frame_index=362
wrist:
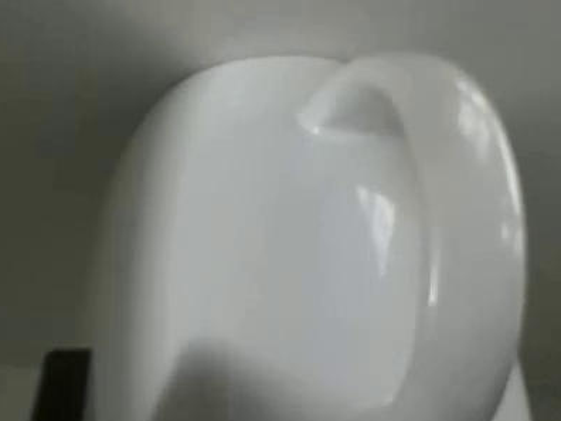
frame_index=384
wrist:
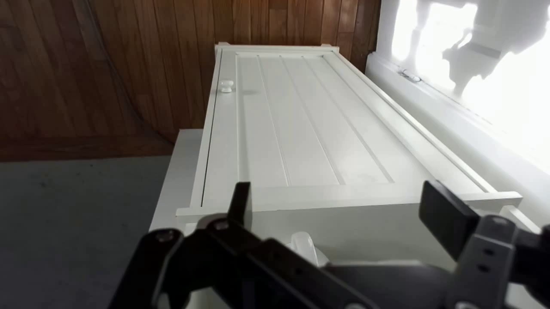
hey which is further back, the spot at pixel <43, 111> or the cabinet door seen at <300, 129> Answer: The spot at pixel <43, 111>.
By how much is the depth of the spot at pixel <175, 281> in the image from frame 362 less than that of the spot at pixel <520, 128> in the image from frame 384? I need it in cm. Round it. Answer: 34 cm.
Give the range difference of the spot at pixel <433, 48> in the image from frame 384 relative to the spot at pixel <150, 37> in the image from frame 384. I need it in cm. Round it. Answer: About -29 cm.
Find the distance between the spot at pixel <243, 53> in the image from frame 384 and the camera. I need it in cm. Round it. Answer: About 99 cm.
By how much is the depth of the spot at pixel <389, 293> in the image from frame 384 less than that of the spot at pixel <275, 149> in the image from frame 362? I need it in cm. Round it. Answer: 13 cm.
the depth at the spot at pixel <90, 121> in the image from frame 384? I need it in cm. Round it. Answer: About 118 cm.
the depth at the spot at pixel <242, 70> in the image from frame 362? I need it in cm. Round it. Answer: About 22 cm.
